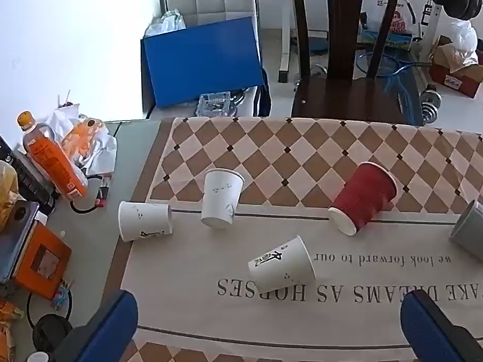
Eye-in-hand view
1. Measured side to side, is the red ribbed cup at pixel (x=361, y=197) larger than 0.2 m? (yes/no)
No.
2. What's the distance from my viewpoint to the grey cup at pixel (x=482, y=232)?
0.466 m.
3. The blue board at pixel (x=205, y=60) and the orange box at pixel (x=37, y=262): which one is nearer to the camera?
The orange box.
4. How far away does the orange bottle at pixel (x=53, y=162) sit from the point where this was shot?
0.526 m.
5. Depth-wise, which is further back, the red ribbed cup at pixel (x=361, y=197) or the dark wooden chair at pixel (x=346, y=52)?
The dark wooden chair.
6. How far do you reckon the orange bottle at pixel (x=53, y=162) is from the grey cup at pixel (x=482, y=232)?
0.805 m.
